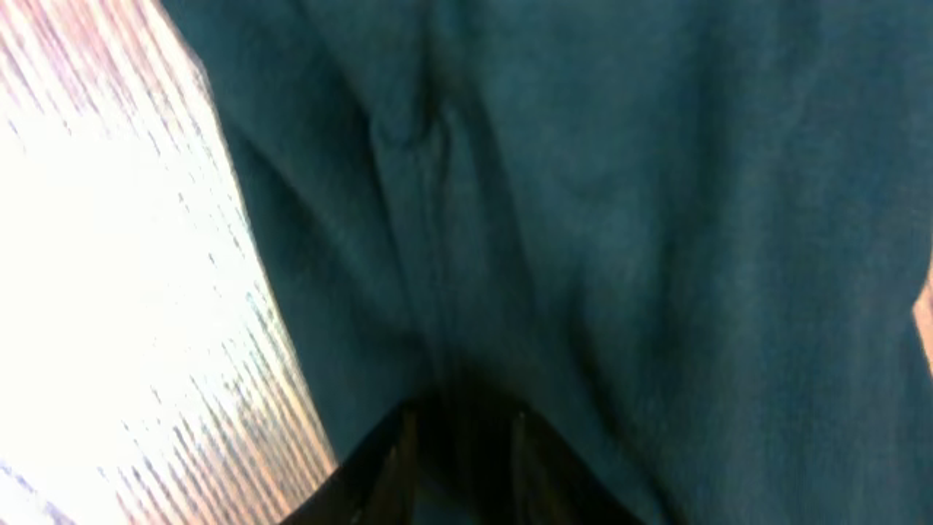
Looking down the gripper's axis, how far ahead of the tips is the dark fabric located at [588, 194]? 3.1 cm
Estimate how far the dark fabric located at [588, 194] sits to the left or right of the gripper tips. 2.8 cm right
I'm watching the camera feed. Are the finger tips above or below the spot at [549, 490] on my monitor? above
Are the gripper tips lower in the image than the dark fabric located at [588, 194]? yes
